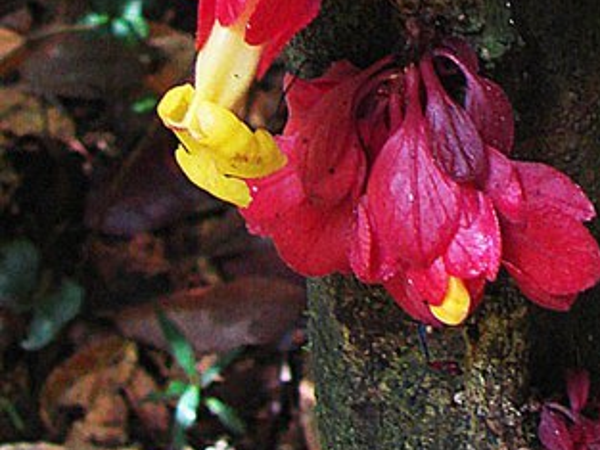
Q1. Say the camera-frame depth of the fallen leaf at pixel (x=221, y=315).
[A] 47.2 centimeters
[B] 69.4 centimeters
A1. B

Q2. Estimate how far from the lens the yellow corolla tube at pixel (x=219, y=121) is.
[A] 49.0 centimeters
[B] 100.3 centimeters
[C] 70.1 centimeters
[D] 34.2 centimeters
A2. D

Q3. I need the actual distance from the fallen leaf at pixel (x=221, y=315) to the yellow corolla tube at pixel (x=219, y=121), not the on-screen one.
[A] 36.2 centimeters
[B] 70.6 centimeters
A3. A

